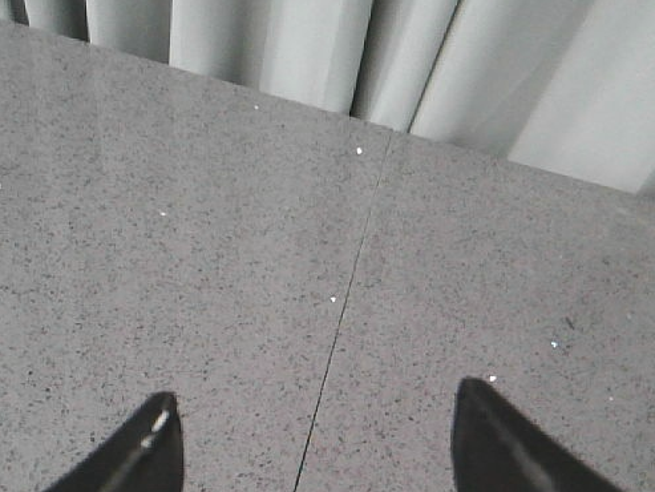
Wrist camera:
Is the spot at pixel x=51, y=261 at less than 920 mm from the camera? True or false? true
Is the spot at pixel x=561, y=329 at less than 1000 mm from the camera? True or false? true
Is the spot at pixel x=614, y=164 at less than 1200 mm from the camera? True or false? true
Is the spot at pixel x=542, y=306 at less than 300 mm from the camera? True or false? false
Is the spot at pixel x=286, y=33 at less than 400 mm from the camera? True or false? false
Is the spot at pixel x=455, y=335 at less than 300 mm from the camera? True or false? false
